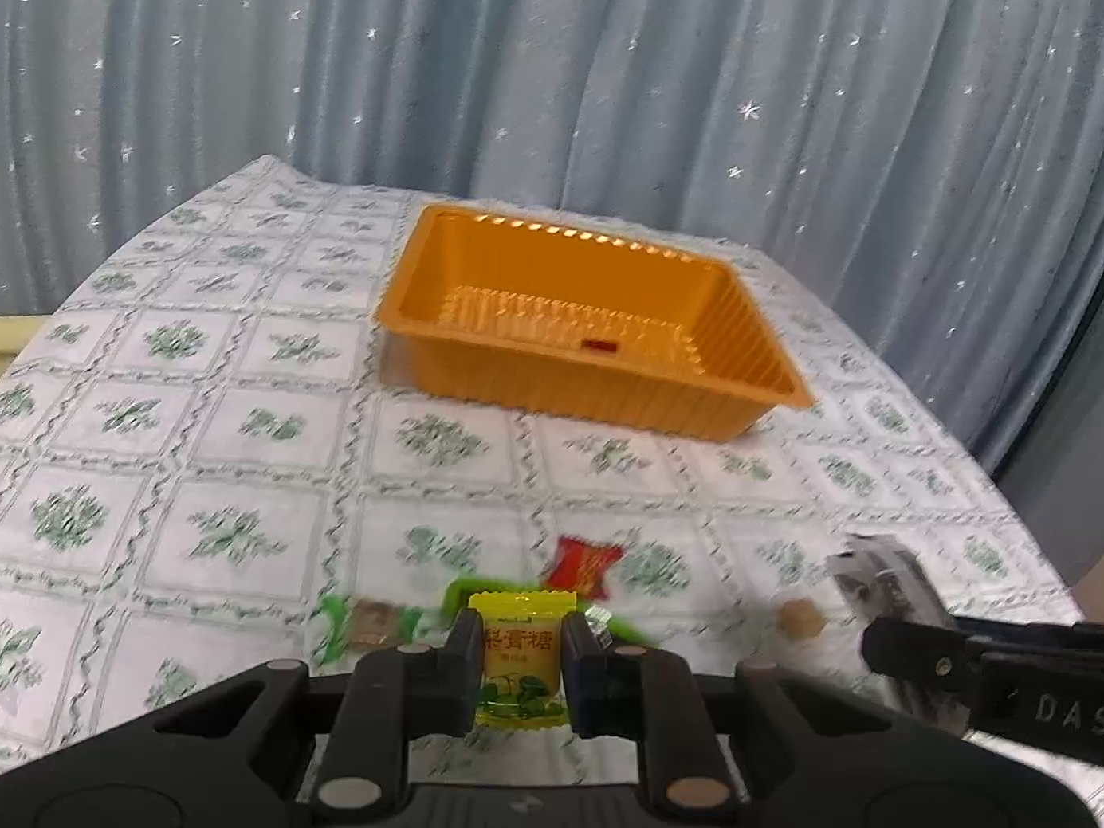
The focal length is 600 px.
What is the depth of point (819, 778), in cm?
5.8
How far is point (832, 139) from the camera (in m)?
0.786
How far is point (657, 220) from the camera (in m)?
0.850
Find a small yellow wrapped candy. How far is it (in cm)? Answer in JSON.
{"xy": [520, 661], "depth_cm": 14.0}
